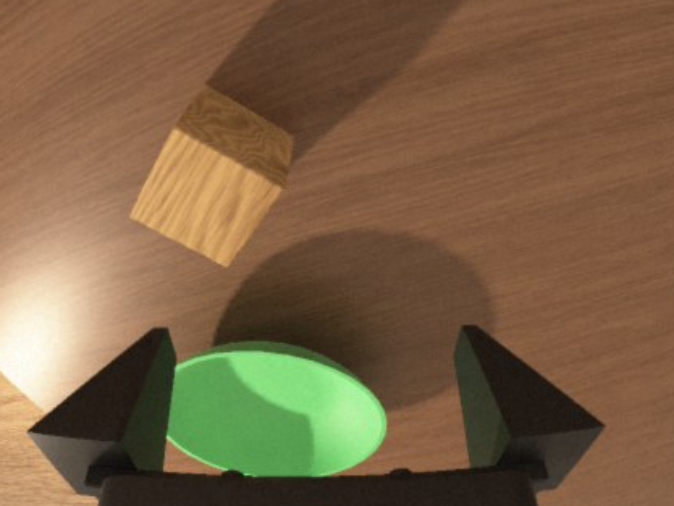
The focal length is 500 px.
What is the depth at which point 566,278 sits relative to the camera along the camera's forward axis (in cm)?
25.5

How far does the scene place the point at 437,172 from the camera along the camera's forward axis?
216 mm

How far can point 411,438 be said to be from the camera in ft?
1.165

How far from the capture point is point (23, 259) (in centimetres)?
24.8

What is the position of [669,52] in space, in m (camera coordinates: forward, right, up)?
(0.173, 0.147, 0.090)

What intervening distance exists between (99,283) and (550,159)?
24.5 centimetres

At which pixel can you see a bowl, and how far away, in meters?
(272, 411), 0.325 meters

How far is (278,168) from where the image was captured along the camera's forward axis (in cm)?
17.8

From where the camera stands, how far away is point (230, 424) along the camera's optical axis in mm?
326

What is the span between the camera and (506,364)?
0.120 m

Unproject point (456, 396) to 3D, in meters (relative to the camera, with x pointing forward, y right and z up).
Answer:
(0.321, 0.082, -0.098)

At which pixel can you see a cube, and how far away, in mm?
[215,177], 168 mm

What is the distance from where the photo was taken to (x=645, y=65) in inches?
7.02

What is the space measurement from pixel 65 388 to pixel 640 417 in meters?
0.468

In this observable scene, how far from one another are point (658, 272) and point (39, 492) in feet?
8.717
